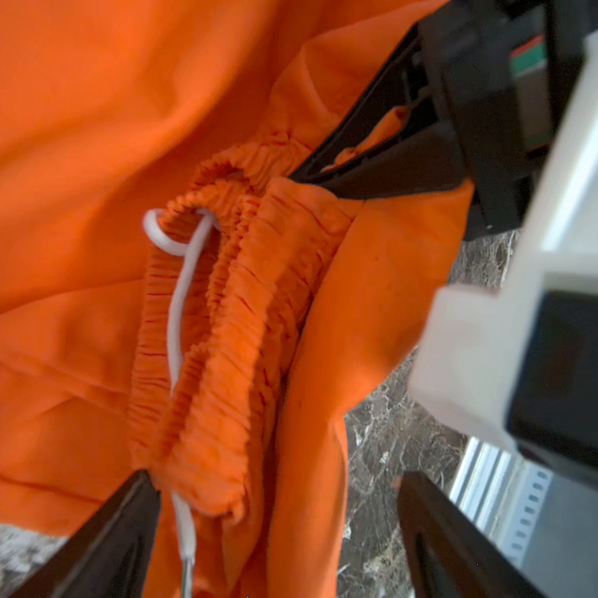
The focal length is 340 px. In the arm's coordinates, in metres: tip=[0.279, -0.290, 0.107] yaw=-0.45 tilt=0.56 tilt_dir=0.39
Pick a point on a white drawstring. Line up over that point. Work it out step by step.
White drawstring: pixel (188, 250)
Going straight down, the gripper lands at: (260, 454)
Gap right in the image ≈ -0.017 m
Gap up in the image ≈ 0.066 m
Image right, in the arm's axes = (cos(yaw), sin(yaw)) = (cos(-0.45), sin(-0.45)) = (0.900, -0.435)
Image up, in the arm's axes = (-sin(yaw), cos(yaw)) = (0.435, 0.900)
Move = gap right × image right + gap up × image up = -0.017 × (0.900, -0.435) + 0.066 × (0.435, 0.900) = (0.013, 0.067) m
Target = tip + move = (0.279, -0.290) + (0.013, 0.067) = (0.292, -0.223) m
Length of the move = √(0.013² + 0.067²) = 0.068 m
Lined up to begin with (within 0.02 m)? 0.068 ≥ 0.02, so no
